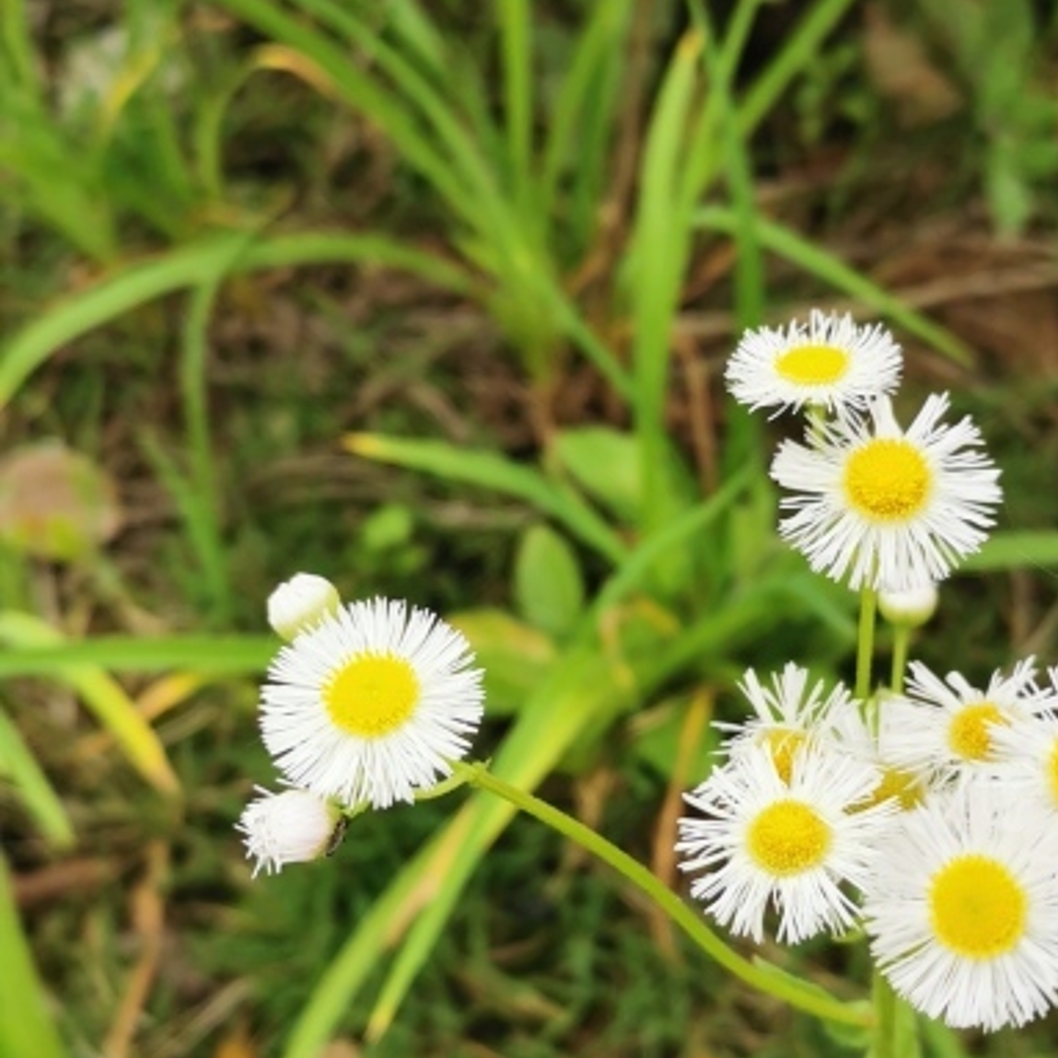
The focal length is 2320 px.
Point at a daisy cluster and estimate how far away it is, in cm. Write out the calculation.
Location: (946, 752)
Edges: (794, 324), (1048, 1006)
Span in pixels = √((1048 − 794)² + (1006 − 324)²) = 728 px
Actual span ≈ 5.8 cm
Distance from the camera = focal length × actual span / span in pixels = 2320 × 5.8 / 728 = 18.5 cm
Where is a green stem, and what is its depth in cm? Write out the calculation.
Location: (664, 899)
Edges: (465, 761), (849, 1028)
Span in pixels = √((849 − 465)² + (1028 − 761)²) = 468 px
Actual span ≈ 3.8 cm
Distance from the camera = focal length × actual span / span in pixels = 2320 × 3.8 / 468 = 18.8 cm
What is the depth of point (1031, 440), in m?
0.336
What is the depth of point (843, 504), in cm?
20.0
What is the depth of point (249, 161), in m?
0.368
